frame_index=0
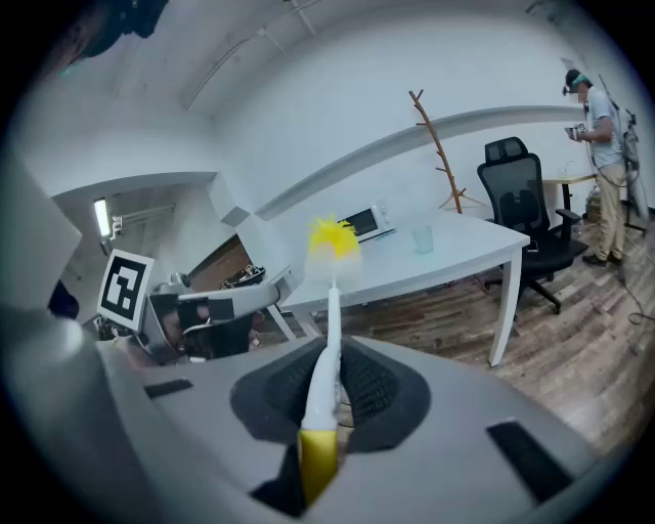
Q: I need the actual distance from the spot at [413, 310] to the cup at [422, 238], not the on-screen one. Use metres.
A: Close to 0.97 m.
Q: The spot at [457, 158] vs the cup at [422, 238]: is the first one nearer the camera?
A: no
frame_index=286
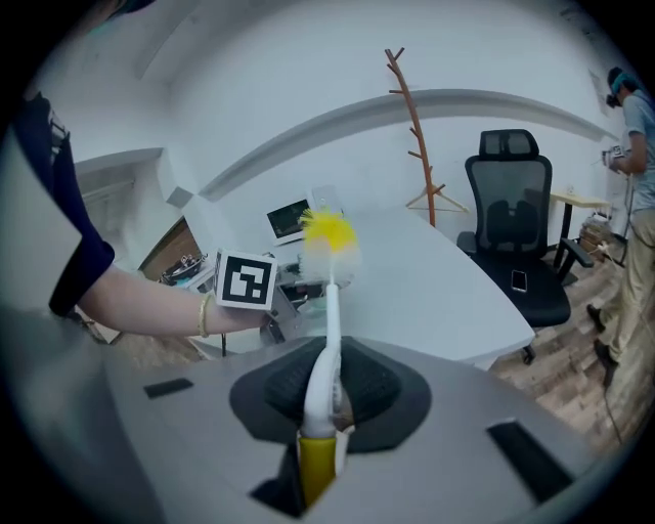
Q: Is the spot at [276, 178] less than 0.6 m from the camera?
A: no
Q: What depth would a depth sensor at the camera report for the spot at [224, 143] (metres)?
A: Roughly 0.95 m from the viewpoint.
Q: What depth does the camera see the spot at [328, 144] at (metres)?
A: Roughly 0.96 m from the viewpoint.
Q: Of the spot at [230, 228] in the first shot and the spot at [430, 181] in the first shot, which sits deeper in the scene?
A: The spot at [230, 228] in the first shot lies farther out.
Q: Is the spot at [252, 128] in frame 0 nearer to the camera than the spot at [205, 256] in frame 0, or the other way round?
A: That's the spot at [252, 128] in frame 0.
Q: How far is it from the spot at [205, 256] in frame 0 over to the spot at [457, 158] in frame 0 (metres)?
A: Roughly 3.83 m in a straight line.
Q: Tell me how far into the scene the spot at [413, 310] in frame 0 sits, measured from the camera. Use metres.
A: Depth: 1.24 m.
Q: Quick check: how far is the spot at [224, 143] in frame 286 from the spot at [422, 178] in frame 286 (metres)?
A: About 1.59 m, straight-line.
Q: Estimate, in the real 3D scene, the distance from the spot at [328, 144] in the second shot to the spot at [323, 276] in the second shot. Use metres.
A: It comes to 1.18 m.
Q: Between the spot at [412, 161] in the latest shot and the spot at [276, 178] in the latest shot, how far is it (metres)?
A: They're about 1.04 m apart.
